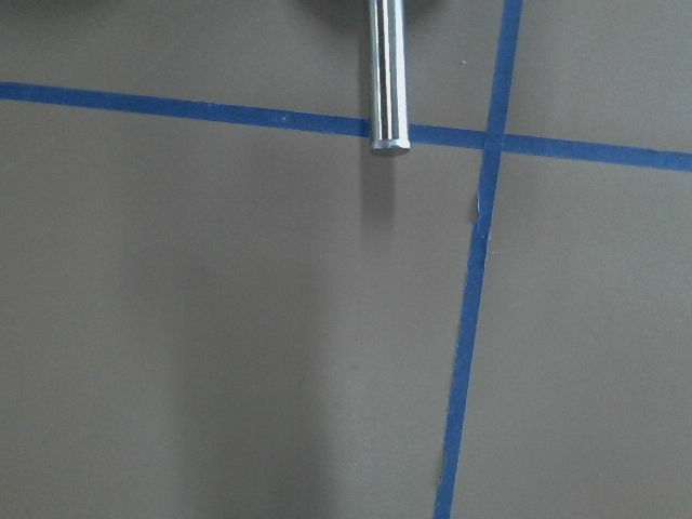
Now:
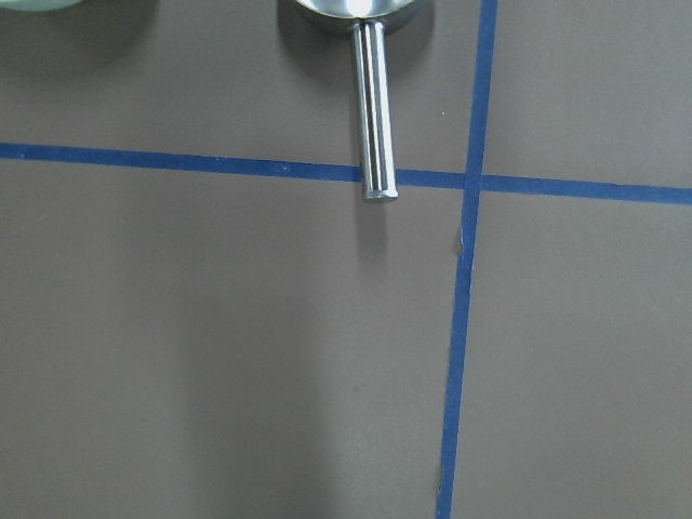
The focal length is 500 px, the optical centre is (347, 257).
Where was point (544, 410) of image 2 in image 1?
[560, 398]
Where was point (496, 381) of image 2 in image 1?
[509, 364]
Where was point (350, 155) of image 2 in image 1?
[358, 104]
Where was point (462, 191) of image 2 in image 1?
[481, 152]
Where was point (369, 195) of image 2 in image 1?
[377, 144]
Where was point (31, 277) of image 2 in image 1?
[1, 230]
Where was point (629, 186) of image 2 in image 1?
[669, 153]
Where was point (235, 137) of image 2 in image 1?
[229, 81]
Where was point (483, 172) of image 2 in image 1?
[506, 131]
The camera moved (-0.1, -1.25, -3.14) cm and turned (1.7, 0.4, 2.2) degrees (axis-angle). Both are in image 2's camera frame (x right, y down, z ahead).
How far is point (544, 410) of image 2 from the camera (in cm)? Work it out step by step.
Same point in image 1: (560, 398)
Lens distortion: small
Corrected for the turn = (560, 398) rotated by (-1.7, -0.4, -2.2) degrees = (563, 405)
Disparity in x = 563 − 544 = 19 px
Pixels from centre = 563 − 347 = 216 px
Depth = (focal length × move right − pixels from centre × move ahead) ÷ disparity = (500 × (-0.1) − 216 × (-3.14)) ÷ 19 = (-50 − (-678.24)) ÷ 19 = 628.24 ÷ 19 = 33.1 cm
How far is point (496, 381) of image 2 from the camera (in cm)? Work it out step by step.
Same point in image 1: (509, 364)
Lens distortion: small
Corrected for the turn = (509, 364) rotated by (-1.7, -0.4, -2.2) degrees = (510, 373)
Disparity in x = 510 − 496 = 14 px
Pixels from centre = 510 − 347 = 163 px
Depth = (focal length × move right − pixels from centre × move ahead) ÷ disparity = (500 × (-0.1) − 163 × (-3.14)) ÷ 14 = (-50 − (-511.82)) ÷ 14 = 461.82 ÷ 14 = 33.0 cm
